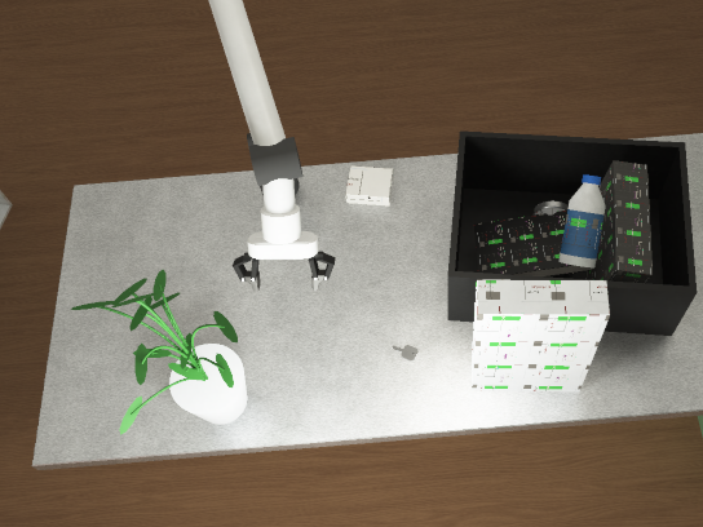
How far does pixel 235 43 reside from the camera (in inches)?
45.65

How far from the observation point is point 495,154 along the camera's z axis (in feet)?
4.977

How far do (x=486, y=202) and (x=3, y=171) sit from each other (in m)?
1.705

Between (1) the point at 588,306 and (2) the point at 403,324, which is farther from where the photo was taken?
(2) the point at 403,324

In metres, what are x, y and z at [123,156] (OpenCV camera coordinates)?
(-0.707, -0.331, 2.628)

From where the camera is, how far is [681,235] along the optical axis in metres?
1.366

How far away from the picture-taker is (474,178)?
1.594m

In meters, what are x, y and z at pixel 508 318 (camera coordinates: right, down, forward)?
(0.223, 0.078, 1.163)

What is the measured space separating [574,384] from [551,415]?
68mm

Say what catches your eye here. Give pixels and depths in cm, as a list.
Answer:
- box [370,185]: 162.1 cm
- bottle [583,225]: 133.4 cm

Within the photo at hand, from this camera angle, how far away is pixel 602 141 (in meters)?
1.447

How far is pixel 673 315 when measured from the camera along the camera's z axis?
1367 mm

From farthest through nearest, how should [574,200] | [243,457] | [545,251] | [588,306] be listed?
1. [243,457]
2. [545,251]
3. [574,200]
4. [588,306]

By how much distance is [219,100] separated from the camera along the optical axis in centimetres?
270.4

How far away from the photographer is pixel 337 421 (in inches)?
56.12

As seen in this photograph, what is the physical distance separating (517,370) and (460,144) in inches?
16.57

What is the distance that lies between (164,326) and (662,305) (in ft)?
2.602

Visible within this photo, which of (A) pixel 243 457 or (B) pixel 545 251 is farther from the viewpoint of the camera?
(A) pixel 243 457
